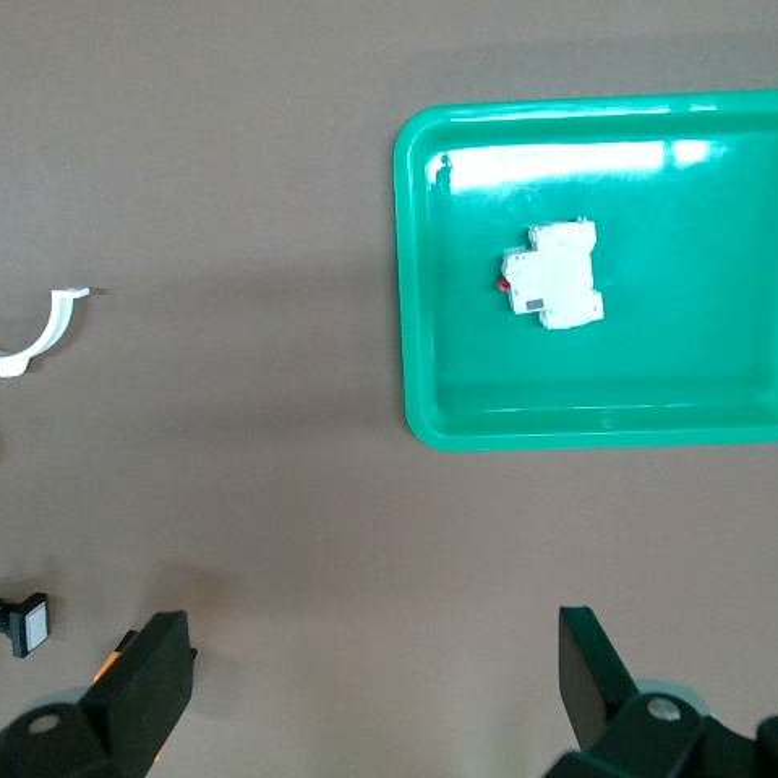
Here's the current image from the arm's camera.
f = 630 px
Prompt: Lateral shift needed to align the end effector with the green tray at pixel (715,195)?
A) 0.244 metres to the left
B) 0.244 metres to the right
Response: B)

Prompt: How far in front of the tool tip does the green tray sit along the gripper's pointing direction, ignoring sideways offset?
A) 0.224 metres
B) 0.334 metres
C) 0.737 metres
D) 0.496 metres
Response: B)

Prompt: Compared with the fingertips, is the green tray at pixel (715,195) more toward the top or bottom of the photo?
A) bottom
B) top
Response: B)

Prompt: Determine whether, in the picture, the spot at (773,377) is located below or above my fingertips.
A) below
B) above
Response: B)

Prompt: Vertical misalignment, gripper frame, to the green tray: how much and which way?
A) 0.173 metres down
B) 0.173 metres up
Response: B)

